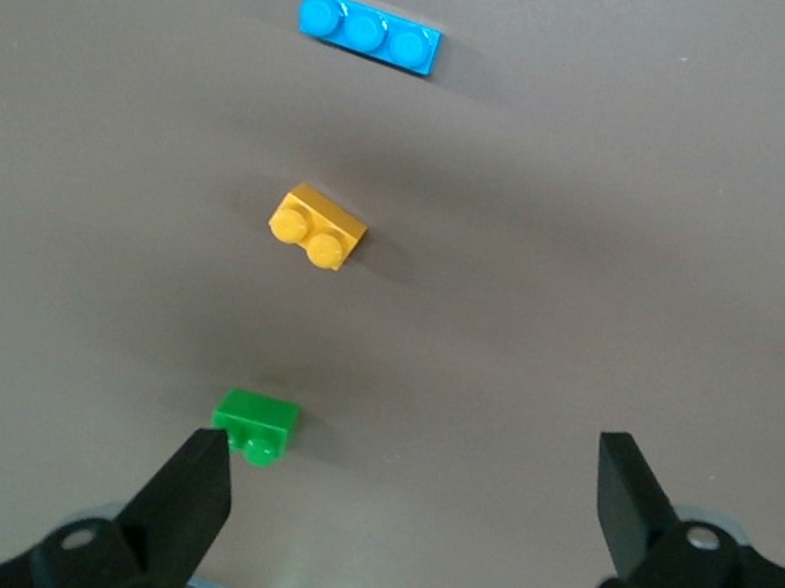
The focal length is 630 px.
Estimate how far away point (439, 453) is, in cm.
55.6
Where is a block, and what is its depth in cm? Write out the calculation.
Pixel: (316, 229)
Edge pixels: (281, 203), (351, 252)
Apparent span = √((351 − 281)² + (252 − 203)²) = 85 px
Actual span ≈ 6.3 cm
Distance from the camera = focal length × actual span / apparent span = 630 × 6.3 / 85 = 46.7 cm
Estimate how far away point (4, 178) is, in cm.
50.7
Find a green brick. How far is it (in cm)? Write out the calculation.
Pixel: (257, 422)
Edge pixels: (214, 414), (289, 439)
Apparent span = √((289 − 214)² + (439 − 414)²) = 79 px
Actual span ≈ 6.5 cm
Distance from the camera = focal length × actual span / apparent span = 630 × 6.5 / 79 = 51.8 cm
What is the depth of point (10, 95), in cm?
48.8
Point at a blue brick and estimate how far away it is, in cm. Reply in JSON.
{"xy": [371, 31], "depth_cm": 41.0}
